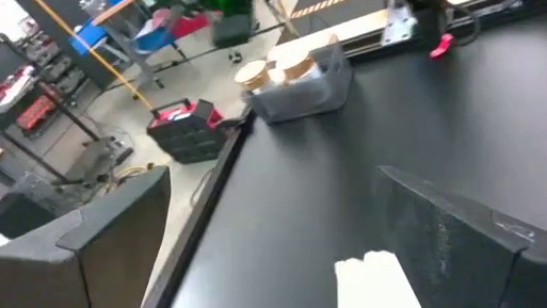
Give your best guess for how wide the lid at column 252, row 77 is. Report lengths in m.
about 0.063 m

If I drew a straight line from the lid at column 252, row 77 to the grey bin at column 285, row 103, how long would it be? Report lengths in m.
about 0.078 m

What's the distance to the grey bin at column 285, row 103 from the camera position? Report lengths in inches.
about 25.2 in

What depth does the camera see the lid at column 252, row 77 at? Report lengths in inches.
about 25.0 in

